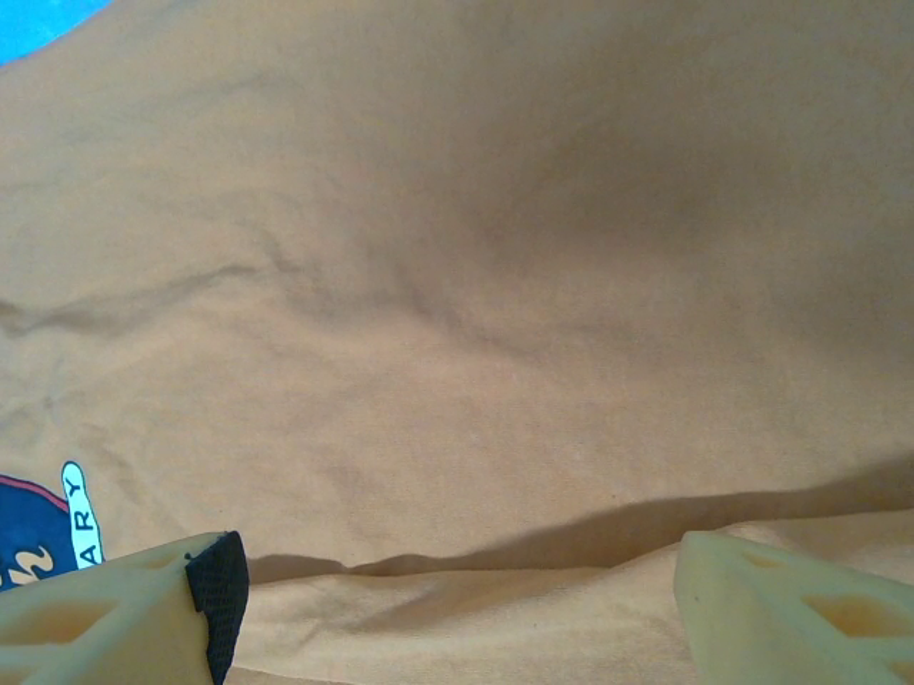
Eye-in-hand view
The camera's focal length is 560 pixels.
Operator: How far are the tips of the gripper jaws from the cloth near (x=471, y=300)? [centimetres] Leave out the unit.
Robot: 8.8
Operator: Tell me whether the logo sits left of the fingers.
Robot: yes
Operator: Looking down the gripper's axis, how far ahead of the tips is the logo? [centimetres] Leave out the unit.
Robot: 11.9
